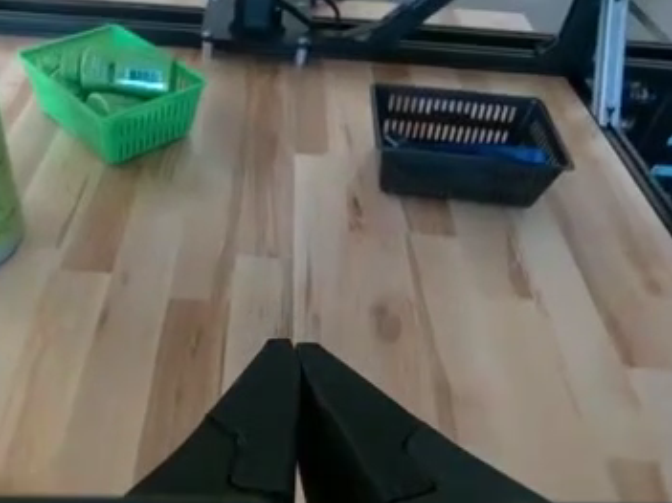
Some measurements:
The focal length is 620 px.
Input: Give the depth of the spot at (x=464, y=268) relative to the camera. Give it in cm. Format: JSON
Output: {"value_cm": 49.9}
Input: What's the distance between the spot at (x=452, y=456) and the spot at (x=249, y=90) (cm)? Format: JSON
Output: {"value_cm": 63.7}
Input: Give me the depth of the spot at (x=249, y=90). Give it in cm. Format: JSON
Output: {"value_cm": 66.5}
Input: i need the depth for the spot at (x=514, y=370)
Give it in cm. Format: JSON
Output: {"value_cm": 42.9}
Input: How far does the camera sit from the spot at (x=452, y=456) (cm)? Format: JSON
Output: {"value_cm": 6.8}
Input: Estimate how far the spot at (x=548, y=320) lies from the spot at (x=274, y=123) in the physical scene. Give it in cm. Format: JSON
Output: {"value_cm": 31.4}
